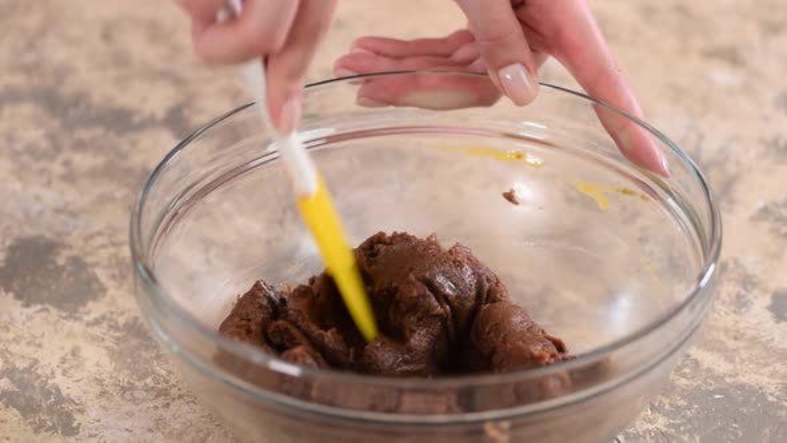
The chocolate dough at x=406, y=314 has a depth from the camera of 67.1cm.
Of the two objects, the chocolate dough at x=406, y=314 and the bowl rim at x=418, y=382, the larger is the bowl rim.
